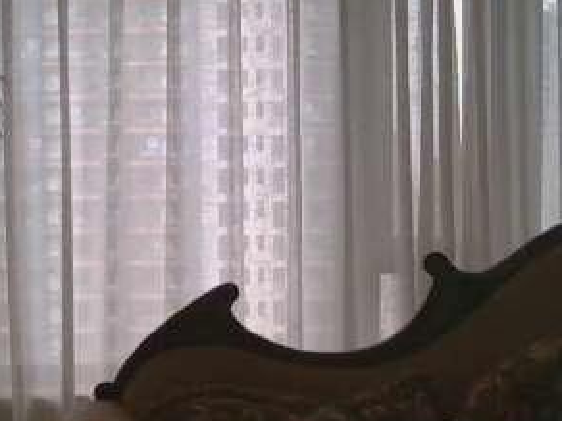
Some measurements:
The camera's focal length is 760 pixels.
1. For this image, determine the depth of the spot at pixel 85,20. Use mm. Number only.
2515
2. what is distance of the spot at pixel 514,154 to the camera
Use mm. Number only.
2649
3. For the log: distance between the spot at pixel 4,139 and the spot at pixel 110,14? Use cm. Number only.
54.0
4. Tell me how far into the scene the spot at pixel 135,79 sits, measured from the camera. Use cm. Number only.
251.9
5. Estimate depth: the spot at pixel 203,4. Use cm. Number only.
255.3
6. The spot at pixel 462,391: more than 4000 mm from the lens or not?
No
